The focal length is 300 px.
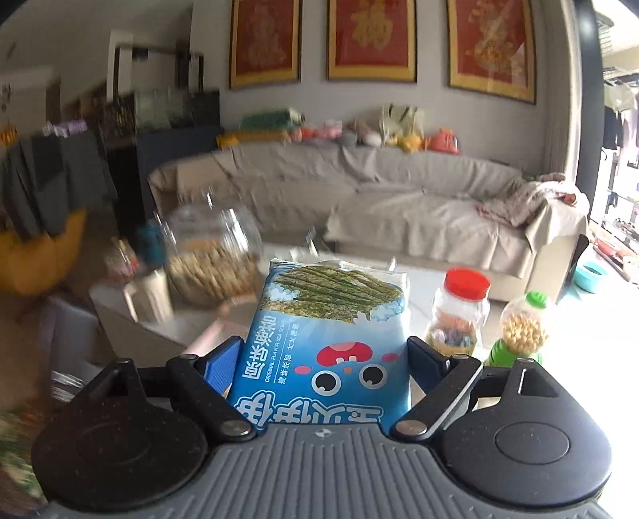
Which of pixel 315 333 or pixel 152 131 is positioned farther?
pixel 152 131

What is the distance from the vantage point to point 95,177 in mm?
1084

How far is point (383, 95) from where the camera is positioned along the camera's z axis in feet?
6.11

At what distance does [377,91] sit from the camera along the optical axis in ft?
6.12

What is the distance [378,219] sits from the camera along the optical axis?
4.745 feet

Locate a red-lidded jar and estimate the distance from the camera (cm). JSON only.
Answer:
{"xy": [459, 315], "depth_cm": 36.2}

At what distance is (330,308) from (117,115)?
2.37 meters

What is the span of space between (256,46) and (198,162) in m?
1.17

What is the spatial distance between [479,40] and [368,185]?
144.0cm

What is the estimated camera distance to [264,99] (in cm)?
215.6

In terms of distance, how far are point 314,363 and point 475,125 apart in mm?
2205

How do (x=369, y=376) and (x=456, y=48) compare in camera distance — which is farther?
(x=456, y=48)

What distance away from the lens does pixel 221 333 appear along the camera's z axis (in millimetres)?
392

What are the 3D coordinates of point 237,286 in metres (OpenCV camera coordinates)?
(-0.214, 0.040, 0.719)

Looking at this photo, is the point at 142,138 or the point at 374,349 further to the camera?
the point at 142,138

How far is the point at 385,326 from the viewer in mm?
136

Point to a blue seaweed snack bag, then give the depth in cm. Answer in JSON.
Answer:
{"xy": [324, 343], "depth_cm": 12.8}

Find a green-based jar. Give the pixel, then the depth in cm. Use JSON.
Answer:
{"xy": [519, 331], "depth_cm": 33.0}

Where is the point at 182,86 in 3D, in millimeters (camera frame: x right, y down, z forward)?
(-1388, -1814, 2279)

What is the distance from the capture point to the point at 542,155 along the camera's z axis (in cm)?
158.1
